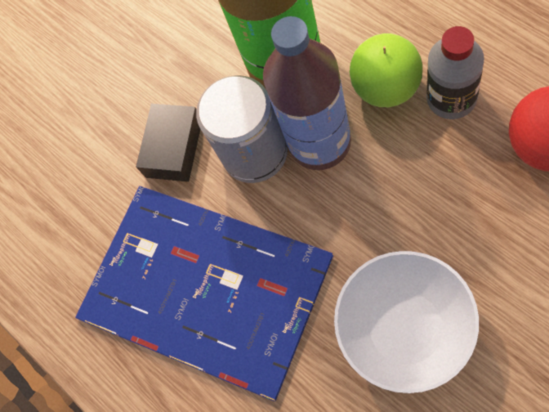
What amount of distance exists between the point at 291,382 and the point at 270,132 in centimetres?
24.6

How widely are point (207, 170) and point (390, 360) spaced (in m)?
0.286

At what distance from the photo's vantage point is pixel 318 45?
0.636m

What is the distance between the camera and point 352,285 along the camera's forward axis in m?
0.696

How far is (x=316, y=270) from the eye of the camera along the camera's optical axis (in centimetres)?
73.6

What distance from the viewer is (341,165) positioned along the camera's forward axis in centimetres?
78.0

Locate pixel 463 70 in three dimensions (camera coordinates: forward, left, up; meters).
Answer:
(0.696, -0.182, 0.130)

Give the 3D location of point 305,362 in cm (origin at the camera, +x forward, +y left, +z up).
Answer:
(71.5, -3.1, -15.4)

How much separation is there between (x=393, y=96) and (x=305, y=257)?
0.619ft

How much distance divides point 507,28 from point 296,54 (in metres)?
0.318

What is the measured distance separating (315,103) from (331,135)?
0.074 m

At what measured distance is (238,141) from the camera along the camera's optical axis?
0.691 metres

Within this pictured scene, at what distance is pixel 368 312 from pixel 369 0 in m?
0.369

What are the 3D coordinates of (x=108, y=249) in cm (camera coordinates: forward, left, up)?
(78.5, 17.9, -4.7)

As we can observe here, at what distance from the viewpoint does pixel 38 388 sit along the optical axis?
155.0 centimetres

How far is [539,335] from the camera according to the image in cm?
68.4

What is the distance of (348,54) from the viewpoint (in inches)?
32.51

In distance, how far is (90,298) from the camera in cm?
76.9
